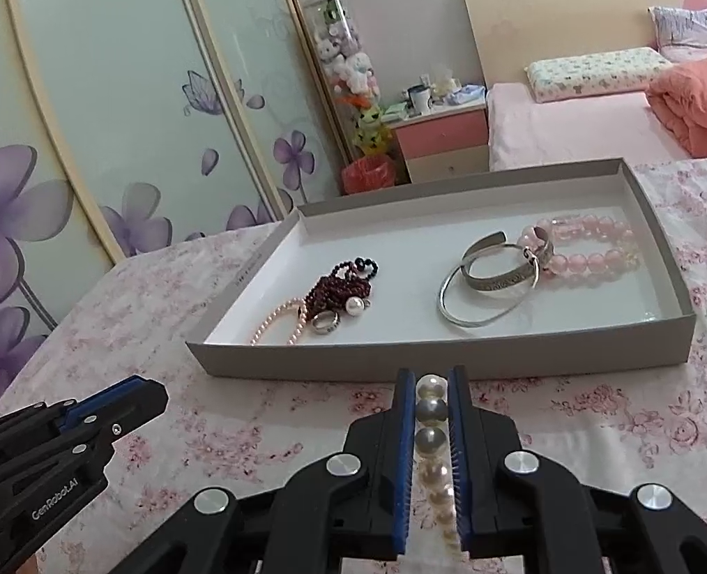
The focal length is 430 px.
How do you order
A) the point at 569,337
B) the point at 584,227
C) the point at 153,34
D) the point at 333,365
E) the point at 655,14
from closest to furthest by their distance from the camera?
1. the point at 569,337
2. the point at 333,365
3. the point at 584,227
4. the point at 153,34
5. the point at 655,14

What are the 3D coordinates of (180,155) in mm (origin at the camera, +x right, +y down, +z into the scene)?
(-599, -430, 1325)

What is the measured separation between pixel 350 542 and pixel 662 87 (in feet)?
4.842

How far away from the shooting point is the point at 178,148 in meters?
1.313

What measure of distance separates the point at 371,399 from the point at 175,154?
1.319 metres

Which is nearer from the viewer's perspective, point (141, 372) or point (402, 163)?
point (141, 372)

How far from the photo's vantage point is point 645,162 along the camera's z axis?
908 mm

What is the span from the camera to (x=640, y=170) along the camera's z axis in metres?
0.332

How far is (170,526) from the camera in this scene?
0.062m

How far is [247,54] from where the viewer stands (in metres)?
1.626

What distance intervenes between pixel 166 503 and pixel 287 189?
1.741 meters

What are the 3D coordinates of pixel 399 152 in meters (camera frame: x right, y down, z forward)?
(0.220, -0.686, 2.117)

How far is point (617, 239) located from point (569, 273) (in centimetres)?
4.9

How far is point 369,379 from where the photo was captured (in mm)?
248

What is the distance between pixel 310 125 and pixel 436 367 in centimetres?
208.7

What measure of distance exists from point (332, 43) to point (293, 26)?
0.299 metres

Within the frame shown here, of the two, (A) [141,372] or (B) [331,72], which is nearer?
(A) [141,372]

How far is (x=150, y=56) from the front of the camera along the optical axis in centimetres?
117.5

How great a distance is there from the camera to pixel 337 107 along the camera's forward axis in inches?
84.71

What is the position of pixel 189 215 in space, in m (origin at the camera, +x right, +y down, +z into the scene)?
(-0.556, -0.231, 1.355)

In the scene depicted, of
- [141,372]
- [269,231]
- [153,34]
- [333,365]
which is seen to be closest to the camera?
[333,365]

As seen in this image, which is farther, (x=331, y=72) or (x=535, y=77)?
(x=331, y=72)

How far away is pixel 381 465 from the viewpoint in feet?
0.264
